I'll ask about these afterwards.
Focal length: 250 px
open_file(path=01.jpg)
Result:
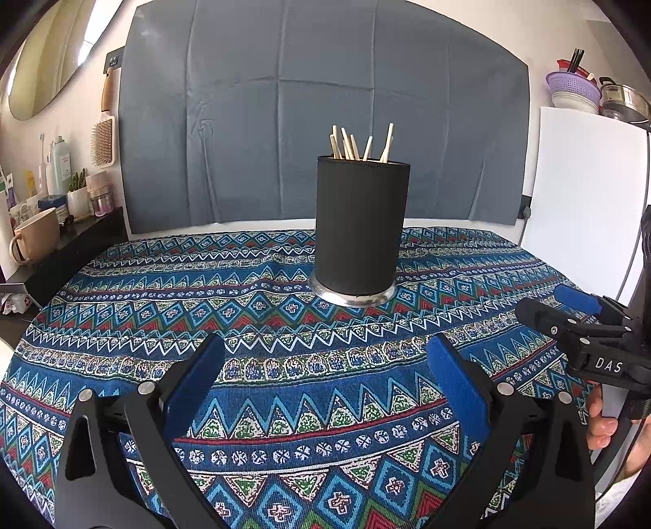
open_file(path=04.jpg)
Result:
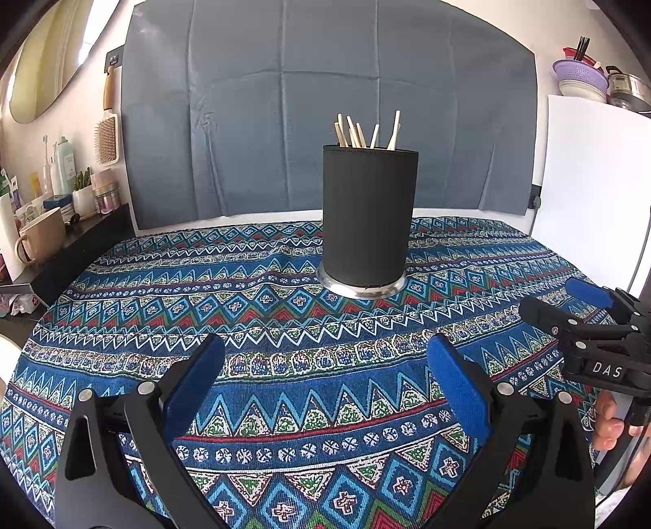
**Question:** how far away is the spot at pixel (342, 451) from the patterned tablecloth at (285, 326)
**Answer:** 13.6 cm.

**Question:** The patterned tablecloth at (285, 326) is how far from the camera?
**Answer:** 24.1 cm.

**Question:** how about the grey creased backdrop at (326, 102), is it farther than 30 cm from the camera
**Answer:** Yes.

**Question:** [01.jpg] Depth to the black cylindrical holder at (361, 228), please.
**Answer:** 25.5 cm.

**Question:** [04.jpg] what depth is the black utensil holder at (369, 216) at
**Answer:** 24.4 cm.

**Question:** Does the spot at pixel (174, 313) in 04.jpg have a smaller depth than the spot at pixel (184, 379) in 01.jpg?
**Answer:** No.

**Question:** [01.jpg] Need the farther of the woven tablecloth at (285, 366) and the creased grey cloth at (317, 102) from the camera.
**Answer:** The creased grey cloth.

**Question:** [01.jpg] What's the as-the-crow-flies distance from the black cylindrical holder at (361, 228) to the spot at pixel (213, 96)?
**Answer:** 42.6 cm.

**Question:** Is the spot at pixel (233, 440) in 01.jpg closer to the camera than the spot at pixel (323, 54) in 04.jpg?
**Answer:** Yes.

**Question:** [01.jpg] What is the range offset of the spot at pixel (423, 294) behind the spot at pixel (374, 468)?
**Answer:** 19.5 cm.

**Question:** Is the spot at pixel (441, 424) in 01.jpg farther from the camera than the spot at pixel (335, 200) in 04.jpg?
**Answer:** No.

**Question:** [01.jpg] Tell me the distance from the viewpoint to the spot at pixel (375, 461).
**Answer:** 12.8 cm.

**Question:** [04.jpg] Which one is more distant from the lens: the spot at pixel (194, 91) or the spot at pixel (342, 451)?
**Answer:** The spot at pixel (194, 91).

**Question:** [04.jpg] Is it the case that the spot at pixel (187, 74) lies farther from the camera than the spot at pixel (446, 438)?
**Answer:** Yes.

